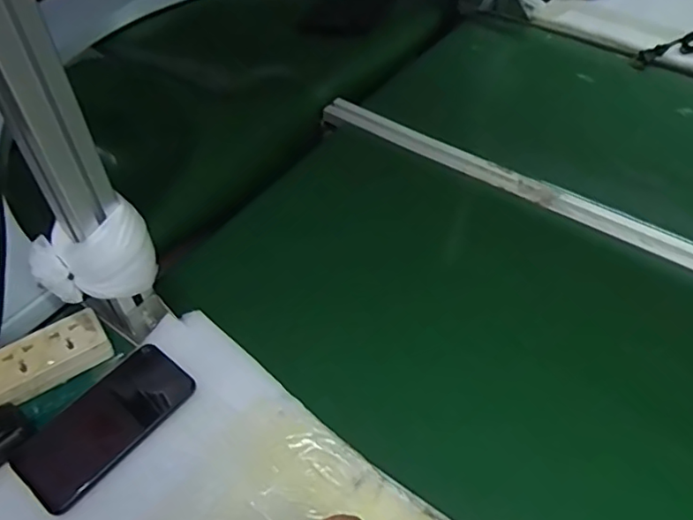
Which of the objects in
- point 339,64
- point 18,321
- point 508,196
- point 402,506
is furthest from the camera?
point 339,64

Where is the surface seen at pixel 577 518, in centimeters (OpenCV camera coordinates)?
(29.3, 32.8, 73.7)

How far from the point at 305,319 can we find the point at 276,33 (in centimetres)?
51.7

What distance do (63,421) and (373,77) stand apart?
692 mm

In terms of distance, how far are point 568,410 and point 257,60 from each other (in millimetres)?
702

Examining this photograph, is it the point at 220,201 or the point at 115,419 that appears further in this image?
the point at 220,201

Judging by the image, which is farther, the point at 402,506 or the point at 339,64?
the point at 339,64

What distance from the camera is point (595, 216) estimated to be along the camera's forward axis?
739mm

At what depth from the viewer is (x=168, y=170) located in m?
0.784

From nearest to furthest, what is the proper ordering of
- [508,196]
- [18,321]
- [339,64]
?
1. [18,321]
2. [508,196]
3. [339,64]

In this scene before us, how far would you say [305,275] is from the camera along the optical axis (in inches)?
29.23

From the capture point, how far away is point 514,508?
0.764m

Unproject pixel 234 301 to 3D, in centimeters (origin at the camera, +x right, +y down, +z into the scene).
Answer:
(-14.1, 5.2, 72.0)

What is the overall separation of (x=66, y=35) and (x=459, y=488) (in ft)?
3.227

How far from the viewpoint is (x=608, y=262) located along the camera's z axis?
0.743m

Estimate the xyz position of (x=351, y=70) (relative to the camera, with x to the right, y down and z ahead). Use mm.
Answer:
(8, -312, 943)

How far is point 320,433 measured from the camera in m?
0.521

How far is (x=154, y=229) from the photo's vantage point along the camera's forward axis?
0.722 metres

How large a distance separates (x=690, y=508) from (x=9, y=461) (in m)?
0.737

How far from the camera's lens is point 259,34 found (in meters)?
0.975

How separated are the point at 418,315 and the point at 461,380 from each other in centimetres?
10.9

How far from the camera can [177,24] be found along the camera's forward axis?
114.8 cm

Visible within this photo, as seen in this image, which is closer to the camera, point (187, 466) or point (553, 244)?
point (187, 466)
